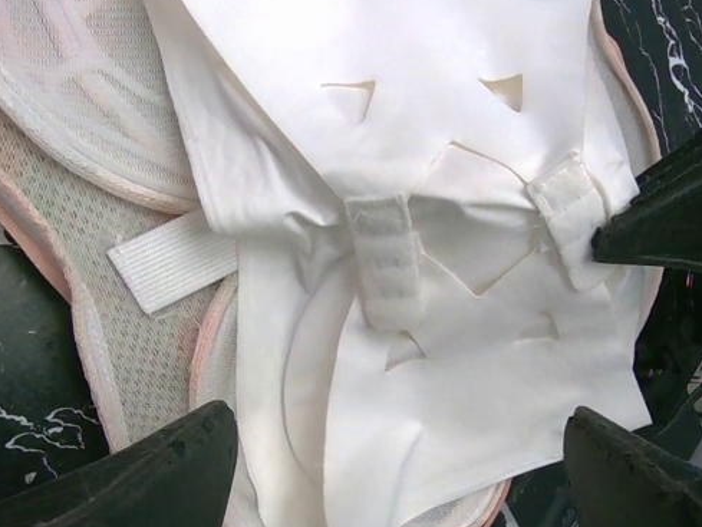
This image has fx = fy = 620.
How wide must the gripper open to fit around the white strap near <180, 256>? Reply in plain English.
Around 2.2 centimetres across.

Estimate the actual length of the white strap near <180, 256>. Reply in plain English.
Looks like 3.3 centimetres.

